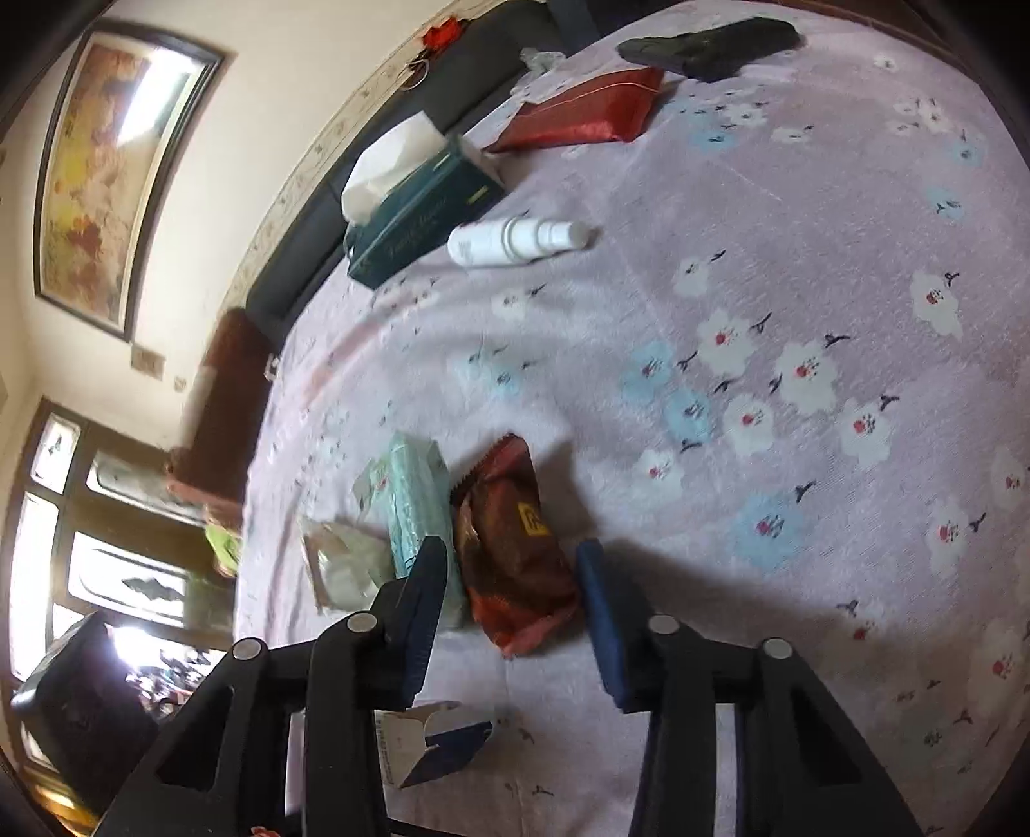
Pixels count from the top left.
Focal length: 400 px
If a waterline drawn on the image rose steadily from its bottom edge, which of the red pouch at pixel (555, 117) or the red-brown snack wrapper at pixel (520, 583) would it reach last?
the red pouch
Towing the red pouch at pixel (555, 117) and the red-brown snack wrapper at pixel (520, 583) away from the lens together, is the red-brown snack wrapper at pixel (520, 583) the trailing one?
yes
